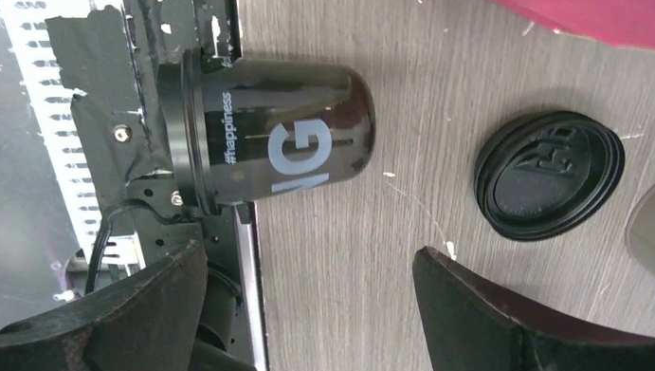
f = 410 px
From the viewpoint of this photo, the point at 49,153 is 266 mm away.
Between the point at 516,341 and the point at 421,235, the nearer to the camera turns out to be the point at 516,341.
The point at 0,76 appears at a camera distance of 244 mm.
The range from the camera to the point at 499,205 is 281 mm.
Looking through the camera, the point at 372,44 is about 254 mm away.
The depth of the point at 321,351 is 366 mm.
